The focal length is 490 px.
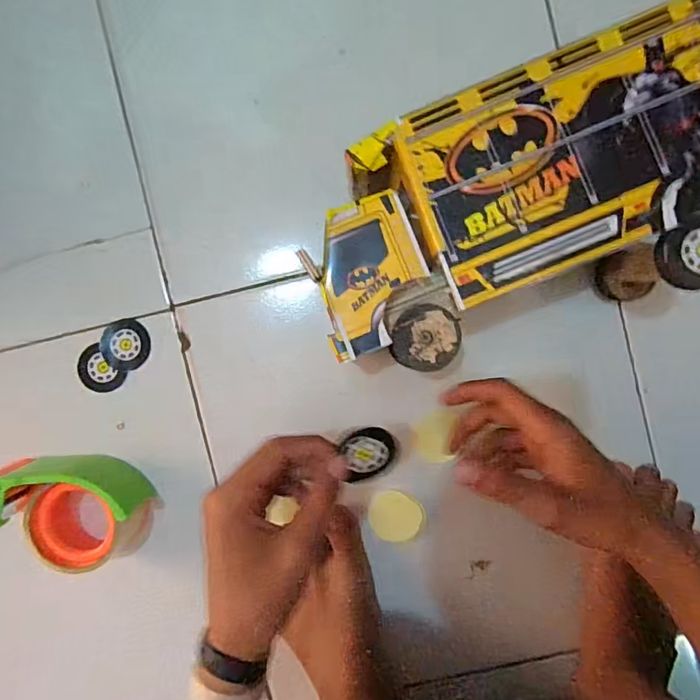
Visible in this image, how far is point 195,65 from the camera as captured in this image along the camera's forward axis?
483 millimetres

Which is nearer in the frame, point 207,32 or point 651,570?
point 651,570

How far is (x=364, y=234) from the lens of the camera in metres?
0.34

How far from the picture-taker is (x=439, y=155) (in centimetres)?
32.1

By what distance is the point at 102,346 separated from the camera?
0.46 meters

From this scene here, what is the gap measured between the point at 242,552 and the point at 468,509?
246 millimetres

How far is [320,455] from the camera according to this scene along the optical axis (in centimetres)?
32.3

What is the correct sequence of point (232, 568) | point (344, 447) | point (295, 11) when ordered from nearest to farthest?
point (232, 568), point (344, 447), point (295, 11)

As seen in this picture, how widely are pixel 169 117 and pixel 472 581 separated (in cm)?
52.8

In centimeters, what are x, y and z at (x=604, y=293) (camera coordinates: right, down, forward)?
(22.5, -5.0, 43.4)

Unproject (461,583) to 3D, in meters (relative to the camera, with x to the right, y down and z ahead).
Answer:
(0.103, 0.216, 0.454)

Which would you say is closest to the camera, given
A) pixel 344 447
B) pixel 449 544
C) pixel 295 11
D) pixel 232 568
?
pixel 232 568

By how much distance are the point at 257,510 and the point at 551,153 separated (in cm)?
29.3

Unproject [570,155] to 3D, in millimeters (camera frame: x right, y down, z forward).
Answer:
(142, -125, 316)

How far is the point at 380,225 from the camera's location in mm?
342

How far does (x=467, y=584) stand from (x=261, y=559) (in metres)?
0.25

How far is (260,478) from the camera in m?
0.31

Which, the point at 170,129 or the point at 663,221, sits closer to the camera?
the point at 663,221

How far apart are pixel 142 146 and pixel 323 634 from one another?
1.545 ft

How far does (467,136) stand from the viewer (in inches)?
12.60

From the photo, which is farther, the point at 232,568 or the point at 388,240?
the point at 388,240

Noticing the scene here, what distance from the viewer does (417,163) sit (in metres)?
0.32

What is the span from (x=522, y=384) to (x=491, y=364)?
0.03 meters
